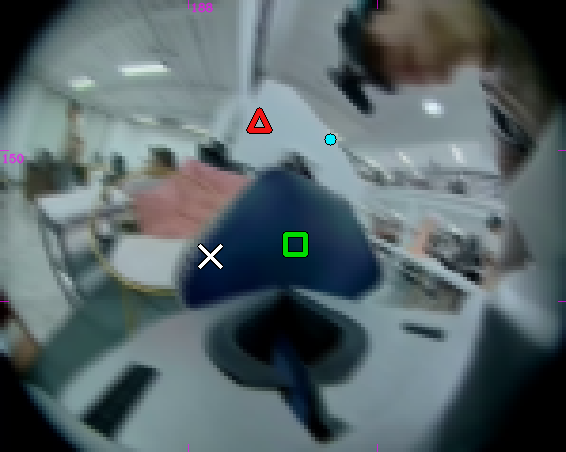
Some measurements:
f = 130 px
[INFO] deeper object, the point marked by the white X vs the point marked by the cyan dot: The point marked by the cyan dot.
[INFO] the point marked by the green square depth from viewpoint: 0.7 feet.
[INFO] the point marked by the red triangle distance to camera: 8.5 feet.
